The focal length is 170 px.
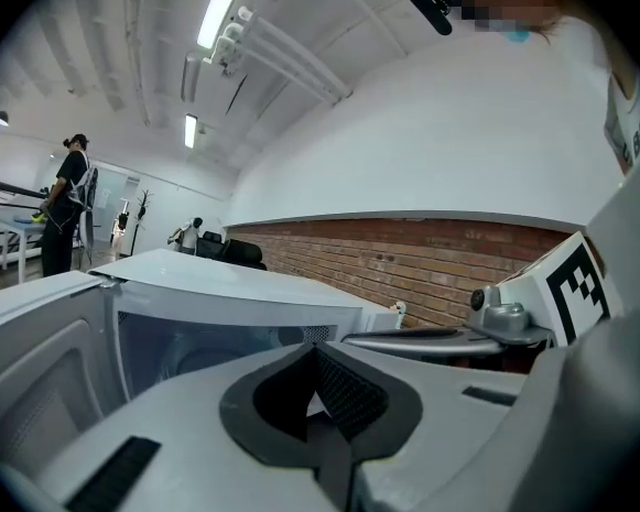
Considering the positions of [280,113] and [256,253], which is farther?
[280,113]

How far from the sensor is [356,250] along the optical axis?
1.081 metres

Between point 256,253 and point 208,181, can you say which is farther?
point 208,181

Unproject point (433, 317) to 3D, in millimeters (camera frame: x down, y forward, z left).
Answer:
(284, 677, -534)

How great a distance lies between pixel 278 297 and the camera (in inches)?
7.71

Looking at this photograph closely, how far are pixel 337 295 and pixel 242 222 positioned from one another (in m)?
2.712

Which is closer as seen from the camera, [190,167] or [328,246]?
[328,246]

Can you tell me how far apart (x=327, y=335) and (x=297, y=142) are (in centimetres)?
219.7

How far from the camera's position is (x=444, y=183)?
64.2cm

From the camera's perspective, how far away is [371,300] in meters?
0.929

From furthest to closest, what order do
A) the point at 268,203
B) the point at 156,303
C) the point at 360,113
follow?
the point at 268,203
the point at 360,113
the point at 156,303

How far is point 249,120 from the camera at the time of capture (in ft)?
7.399

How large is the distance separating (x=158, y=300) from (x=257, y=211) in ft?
7.659

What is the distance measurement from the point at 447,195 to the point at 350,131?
966 millimetres

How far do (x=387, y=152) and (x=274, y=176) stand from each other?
1589mm

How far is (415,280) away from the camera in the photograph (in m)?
0.781

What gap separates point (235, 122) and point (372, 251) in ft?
10.662

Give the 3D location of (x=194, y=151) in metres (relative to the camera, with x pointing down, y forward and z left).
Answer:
(-2.658, 3.144, 3.086)

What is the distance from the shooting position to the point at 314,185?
1354 millimetres

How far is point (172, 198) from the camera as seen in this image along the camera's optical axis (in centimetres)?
302.9

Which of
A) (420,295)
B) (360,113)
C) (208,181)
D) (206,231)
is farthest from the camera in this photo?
(208,181)

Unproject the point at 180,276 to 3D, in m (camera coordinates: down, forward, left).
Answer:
(0.023, 0.150, 0.155)

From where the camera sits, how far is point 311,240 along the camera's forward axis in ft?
4.691
